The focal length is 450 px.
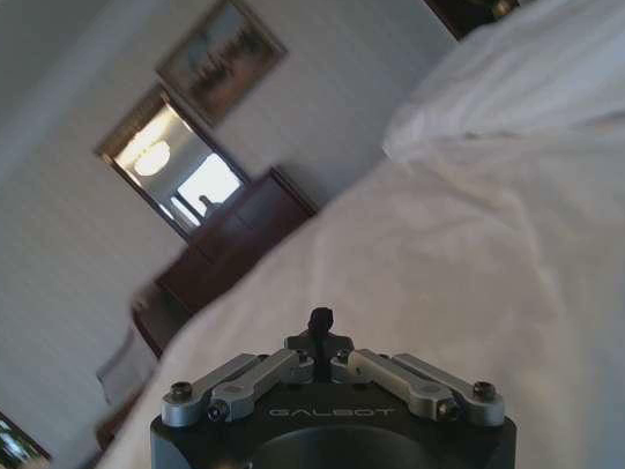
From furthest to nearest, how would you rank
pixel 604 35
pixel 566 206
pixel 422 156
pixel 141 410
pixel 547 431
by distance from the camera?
pixel 141 410 → pixel 422 156 → pixel 604 35 → pixel 566 206 → pixel 547 431

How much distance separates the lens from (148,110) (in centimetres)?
331.9

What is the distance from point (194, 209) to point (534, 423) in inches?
134.21

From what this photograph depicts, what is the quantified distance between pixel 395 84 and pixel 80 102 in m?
2.36

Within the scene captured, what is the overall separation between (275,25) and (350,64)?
606 mm

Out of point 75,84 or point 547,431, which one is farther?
point 75,84

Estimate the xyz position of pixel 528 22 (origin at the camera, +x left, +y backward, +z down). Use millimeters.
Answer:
(-377, -806, -371)

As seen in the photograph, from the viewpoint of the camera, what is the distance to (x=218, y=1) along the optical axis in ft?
10.58

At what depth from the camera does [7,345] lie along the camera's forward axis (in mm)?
3700

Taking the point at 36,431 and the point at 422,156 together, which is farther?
the point at 36,431

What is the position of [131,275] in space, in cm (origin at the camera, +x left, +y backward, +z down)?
(146.9, -359.9, 33.3)

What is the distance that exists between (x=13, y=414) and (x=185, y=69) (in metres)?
3.30

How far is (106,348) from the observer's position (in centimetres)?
371.1

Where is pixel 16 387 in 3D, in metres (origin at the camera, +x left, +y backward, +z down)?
(2.560, -3.768, 1.327)

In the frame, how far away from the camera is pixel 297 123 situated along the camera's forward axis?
3.39 m

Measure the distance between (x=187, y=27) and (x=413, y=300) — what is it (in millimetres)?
3346

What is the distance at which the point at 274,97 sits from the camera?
11.015 feet

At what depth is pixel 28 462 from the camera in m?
3.92

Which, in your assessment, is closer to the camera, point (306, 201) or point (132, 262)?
point (306, 201)

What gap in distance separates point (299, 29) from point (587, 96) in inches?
123.04

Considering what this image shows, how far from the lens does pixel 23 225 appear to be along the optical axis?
3512mm

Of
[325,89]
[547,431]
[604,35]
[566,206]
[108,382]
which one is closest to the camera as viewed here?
[547,431]

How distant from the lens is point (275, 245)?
10.126 ft
